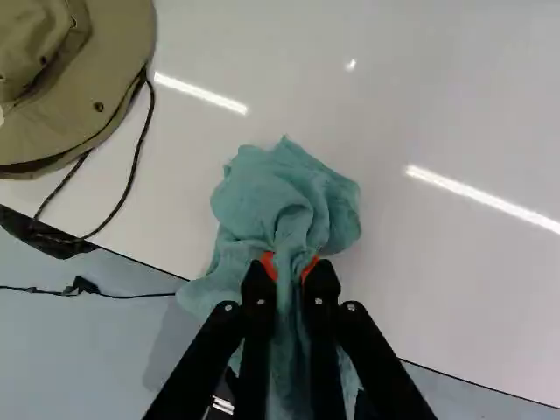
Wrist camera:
Between the glossy white table at pixel column 455, row 97 and point column 283, row 273, the object deeper in the scene is the glossy white table at pixel column 455, row 97.
Checking point column 109, row 323 against point column 189, row 47, the farther from the camera turns out to be point column 109, row 323.
distance from the glossy white table at pixel column 455, row 97 to point column 189, row 47 is roughly 343mm
The distance between the lens and point column 134, row 143 is 262mm.
